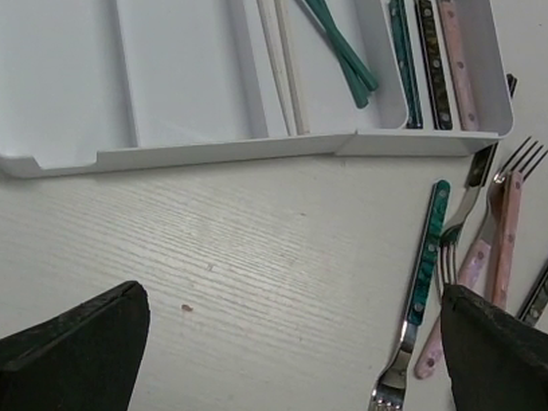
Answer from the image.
Need depth of point (207, 266) from the camera. (in millimetres)
Answer: About 340 mm
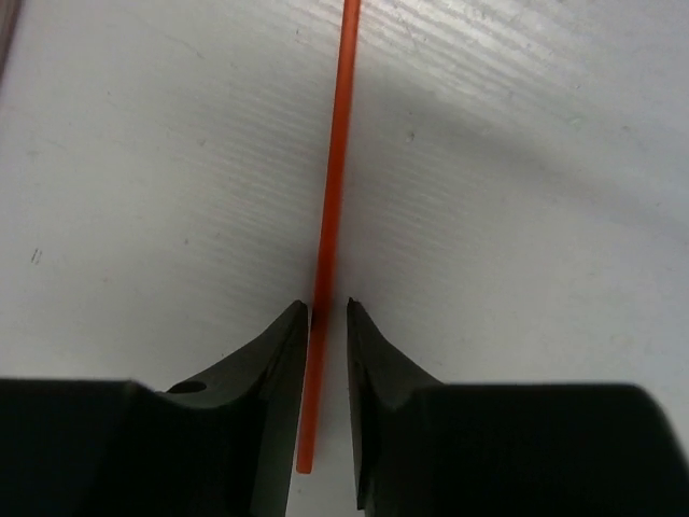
Need depth of point (603, 212) from the camera. (in millimetres)
Answer: About 130 mm
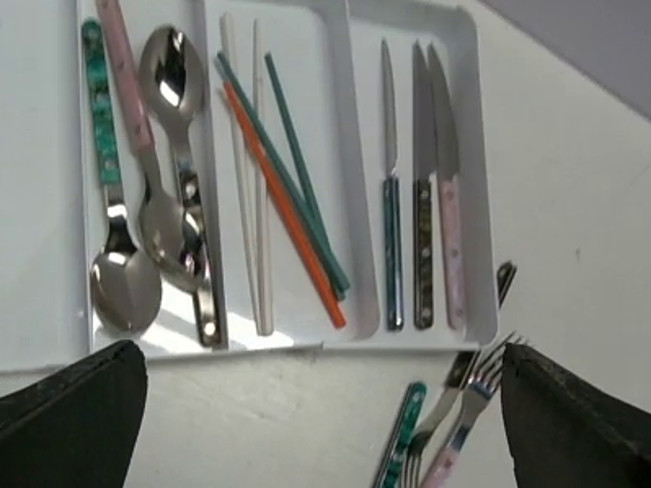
Need depth of point (10, 70) from the camera. (in millimetres)
Answer: About 417 mm
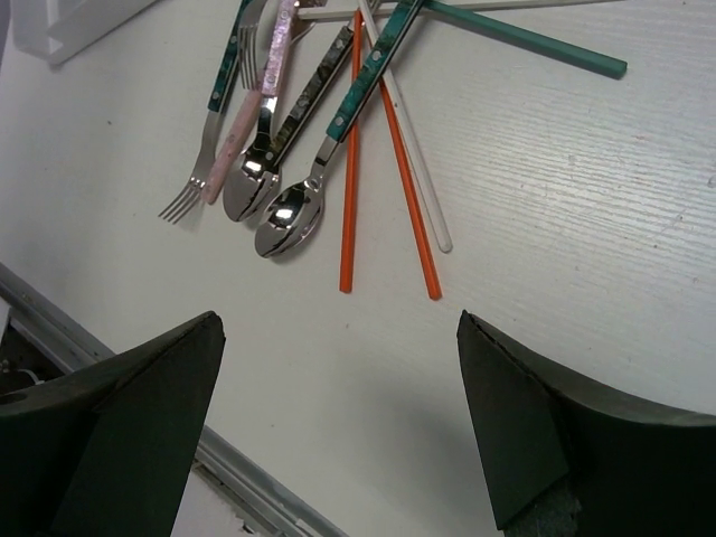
Need depth of point (11, 199) from the camera. (in millimetres)
Answer: About 532 mm
